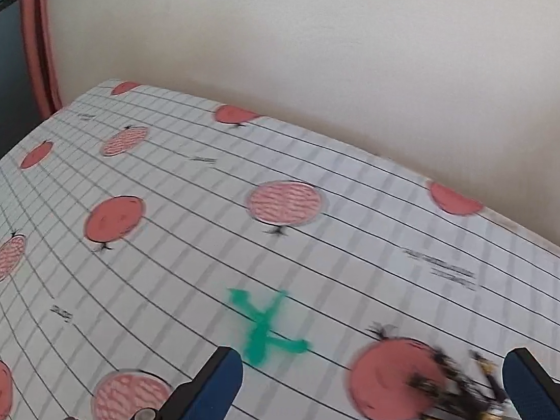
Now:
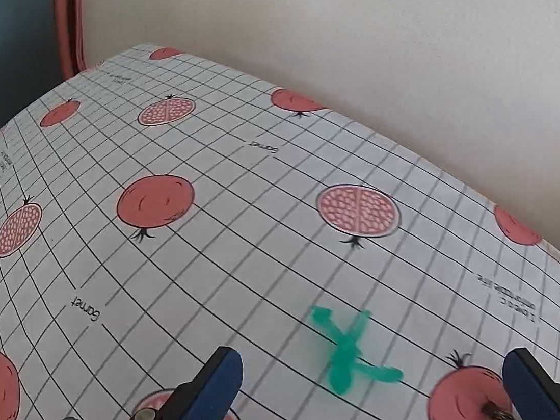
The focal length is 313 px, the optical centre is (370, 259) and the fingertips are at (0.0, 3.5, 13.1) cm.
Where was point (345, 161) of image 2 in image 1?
[275, 161]
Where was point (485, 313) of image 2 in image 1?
[413, 285]
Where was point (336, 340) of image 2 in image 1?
[254, 318]
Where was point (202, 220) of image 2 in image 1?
[149, 230]
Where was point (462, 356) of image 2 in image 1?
[385, 327]
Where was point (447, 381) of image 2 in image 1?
[369, 354]
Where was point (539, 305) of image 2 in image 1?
[480, 273]
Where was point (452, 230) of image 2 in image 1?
[379, 209]
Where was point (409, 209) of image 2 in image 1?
[335, 195]
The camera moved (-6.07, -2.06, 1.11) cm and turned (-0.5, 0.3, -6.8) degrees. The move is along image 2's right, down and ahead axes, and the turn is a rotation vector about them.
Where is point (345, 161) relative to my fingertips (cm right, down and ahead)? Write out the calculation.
In image 1: (275, 161)
Lens distortion: too large to triangulate
Depth ≈ 27.9 cm
Right of the camera ≈ -2.3 cm
Down from the camera ≈ -9.1 cm
Offset = (right, down, depth) - fingertips = (-2.3, -9.1, 27.9) - (0.0, 3.5, 13.1) = (-2.3, -12.6, 14.8) cm
Would closing now pinch that exact spot? no
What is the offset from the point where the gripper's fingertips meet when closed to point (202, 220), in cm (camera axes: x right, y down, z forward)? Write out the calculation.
In image 1: (149, 230)
Lens distortion: too large to triangulate
Depth ≈ 20.2 cm
Right of the camera ≈ -12.2 cm
Down from the camera ≈ -2.8 cm
Offset = (right, down, depth) - fingertips = (-12.2, -2.8, 20.2) - (0.0, 3.5, 13.1) = (-12.2, -6.3, 7.1) cm
Would closing now pinch that exact spot? no
